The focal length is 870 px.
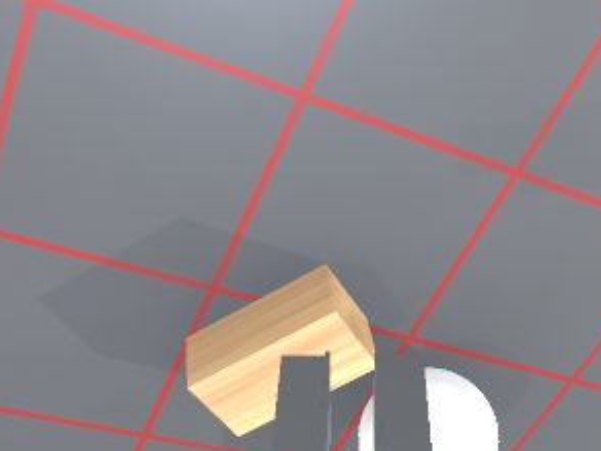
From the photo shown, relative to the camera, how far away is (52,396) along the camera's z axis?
0.746 feet

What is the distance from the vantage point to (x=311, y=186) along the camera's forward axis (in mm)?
198

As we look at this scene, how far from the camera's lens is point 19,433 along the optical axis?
0.767 feet

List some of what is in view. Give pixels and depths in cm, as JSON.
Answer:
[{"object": "block", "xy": [268, 330], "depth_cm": 20.4}, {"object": "bulb", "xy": [453, 437], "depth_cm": 20.8}]

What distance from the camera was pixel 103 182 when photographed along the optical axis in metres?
0.19

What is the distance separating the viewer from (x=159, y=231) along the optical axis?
20.1cm

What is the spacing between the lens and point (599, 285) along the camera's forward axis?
0.23 m
